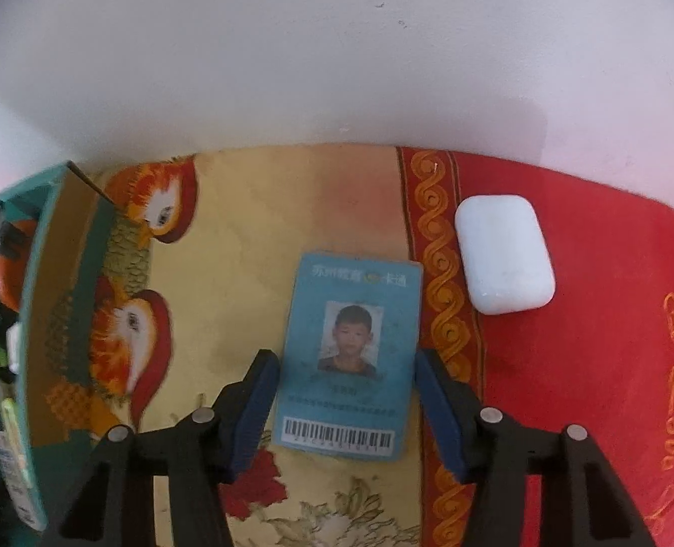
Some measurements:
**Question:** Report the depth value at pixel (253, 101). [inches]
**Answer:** About 5.4 in.

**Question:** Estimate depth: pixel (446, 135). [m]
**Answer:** About 0.140 m.

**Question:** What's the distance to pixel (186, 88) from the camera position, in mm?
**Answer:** About 129 mm.

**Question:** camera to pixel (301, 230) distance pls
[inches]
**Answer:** About 5.5 in.

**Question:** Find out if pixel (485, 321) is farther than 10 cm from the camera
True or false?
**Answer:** True.

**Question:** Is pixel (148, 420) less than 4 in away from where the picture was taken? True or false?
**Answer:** False.

